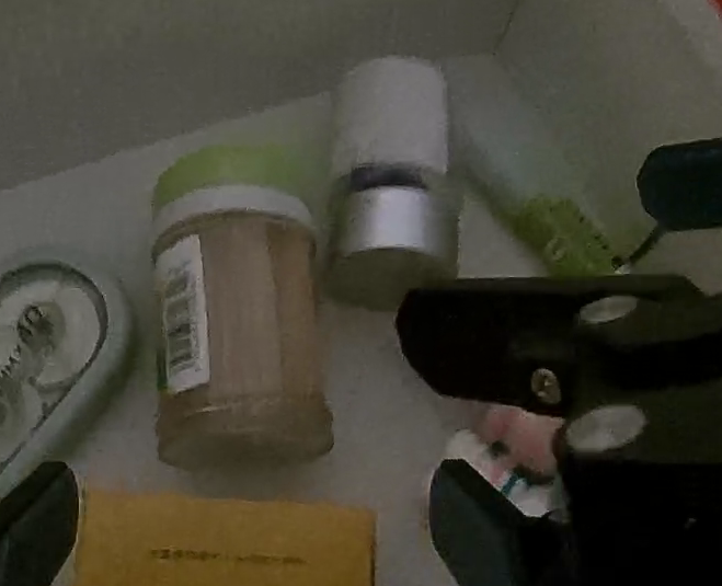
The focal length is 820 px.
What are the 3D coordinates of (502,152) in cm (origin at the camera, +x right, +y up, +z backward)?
(5.0, 4.8, -28.4)

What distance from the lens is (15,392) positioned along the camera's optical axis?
21.0cm

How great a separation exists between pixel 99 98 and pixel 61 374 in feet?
0.283

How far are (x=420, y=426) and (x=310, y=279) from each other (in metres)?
0.053

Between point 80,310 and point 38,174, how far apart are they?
0.195 feet

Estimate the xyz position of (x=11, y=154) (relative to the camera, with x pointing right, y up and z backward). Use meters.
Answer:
(-0.108, 0.043, -0.240)

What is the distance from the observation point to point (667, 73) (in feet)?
0.763

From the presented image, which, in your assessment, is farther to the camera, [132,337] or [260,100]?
[260,100]

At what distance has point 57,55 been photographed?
219 mm

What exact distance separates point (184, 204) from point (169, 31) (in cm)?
6.0

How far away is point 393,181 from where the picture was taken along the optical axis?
9.24 inches

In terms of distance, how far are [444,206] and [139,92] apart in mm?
100

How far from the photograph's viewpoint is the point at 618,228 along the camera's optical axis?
274 millimetres

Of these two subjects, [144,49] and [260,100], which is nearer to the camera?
[144,49]

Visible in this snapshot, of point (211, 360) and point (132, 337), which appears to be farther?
point (132, 337)

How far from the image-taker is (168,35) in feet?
0.770

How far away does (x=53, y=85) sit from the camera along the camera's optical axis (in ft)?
0.747

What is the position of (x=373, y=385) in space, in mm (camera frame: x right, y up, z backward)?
(4, -26, -237)

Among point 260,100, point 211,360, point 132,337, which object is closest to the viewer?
point 211,360

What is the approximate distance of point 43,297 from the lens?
22.2 cm

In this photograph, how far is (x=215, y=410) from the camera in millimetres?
193

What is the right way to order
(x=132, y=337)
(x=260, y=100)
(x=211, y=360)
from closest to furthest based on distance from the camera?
(x=211, y=360) < (x=132, y=337) < (x=260, y=100)
